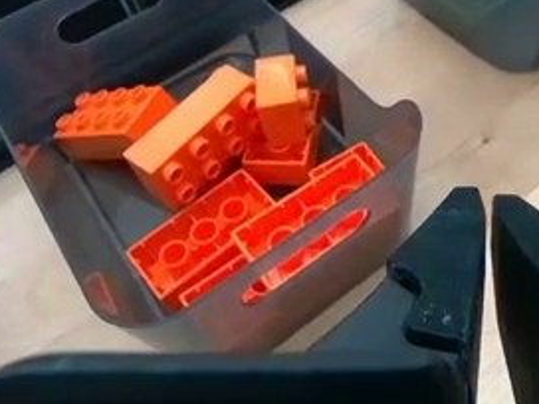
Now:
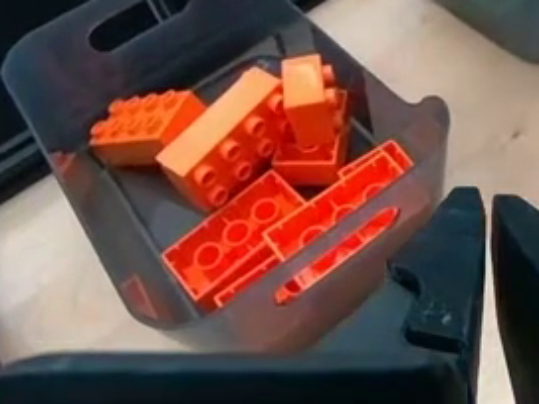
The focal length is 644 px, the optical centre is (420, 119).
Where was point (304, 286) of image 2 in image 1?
[271, 286]
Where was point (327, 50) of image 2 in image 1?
[301, 50]
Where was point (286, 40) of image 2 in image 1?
[259, 38]
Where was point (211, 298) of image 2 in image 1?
[176, 296]
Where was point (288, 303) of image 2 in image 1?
[254, 303]
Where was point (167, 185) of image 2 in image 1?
[133, 181]
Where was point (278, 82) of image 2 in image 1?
[250, 80]
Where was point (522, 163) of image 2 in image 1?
[491, 168]
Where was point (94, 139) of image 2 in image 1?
[59, 132]
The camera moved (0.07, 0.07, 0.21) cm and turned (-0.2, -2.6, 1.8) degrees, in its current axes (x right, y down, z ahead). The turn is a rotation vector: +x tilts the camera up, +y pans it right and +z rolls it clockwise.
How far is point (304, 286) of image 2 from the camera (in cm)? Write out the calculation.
In image 1: (271, 286)
Lens distortion: small
Corrected for the turn = (271, 286) rotated by (0.2, 2.6, -1.8) degrees = (307, 286)
Parallax in x = 307 − 304 = 3 px, too small to triangulate
Depth by eye ≈ 24.9 cm
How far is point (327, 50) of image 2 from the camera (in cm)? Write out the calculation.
In image 1: (301, 50)
Lens distortion: small
Corrected for the turn = (301, 50) rotated by (0.2, 2.6, -1.8) degrees = (329, 52)
Parallax in x = 329 − 327 = 2 px, too small to triangulate
Depth by eye ≈ 33.1 cm
